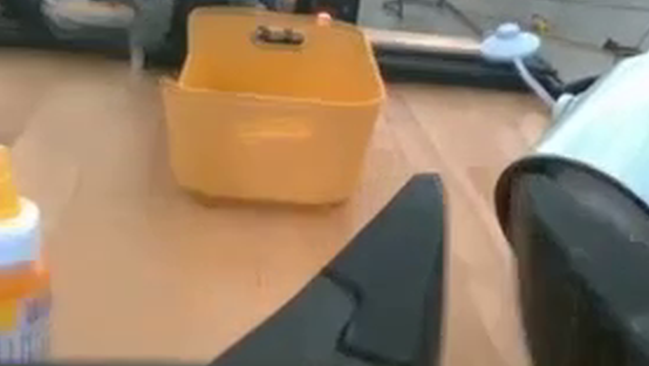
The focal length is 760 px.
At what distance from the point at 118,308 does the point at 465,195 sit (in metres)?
0.254

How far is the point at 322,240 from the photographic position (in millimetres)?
469

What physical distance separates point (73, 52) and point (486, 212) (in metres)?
0.408

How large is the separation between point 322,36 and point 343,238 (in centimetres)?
20.9

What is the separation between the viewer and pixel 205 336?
378 mm

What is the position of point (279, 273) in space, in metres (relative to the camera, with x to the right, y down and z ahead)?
(-0.023, 0.048, 0.433)

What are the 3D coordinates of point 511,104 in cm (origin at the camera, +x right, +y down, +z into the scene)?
(18.4, -7.7, 73.2)

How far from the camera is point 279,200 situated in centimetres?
48.8

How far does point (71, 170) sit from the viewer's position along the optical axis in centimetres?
51.4

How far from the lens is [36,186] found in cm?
49.0

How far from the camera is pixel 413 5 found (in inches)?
134.46

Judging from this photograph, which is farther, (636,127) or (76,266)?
(76,266)

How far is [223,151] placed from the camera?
46.9 centimetres

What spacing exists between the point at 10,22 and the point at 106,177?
0.273 meters

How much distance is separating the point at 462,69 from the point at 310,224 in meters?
0.347

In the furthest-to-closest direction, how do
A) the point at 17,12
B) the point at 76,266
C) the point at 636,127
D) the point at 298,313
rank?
1. the point at 17,12
2. the point at 76,266
3. the point at 636,127
4. the point at 298,313

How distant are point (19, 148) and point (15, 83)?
12.4 cm

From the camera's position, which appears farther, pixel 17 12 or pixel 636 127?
pixel 17 12

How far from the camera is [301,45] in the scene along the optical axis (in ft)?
2.037

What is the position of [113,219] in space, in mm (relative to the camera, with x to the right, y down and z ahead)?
(-121, 20, 466)

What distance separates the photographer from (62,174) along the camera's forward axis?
50.6 centimetres

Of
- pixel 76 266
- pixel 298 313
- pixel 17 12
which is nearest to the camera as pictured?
pixel 298 313
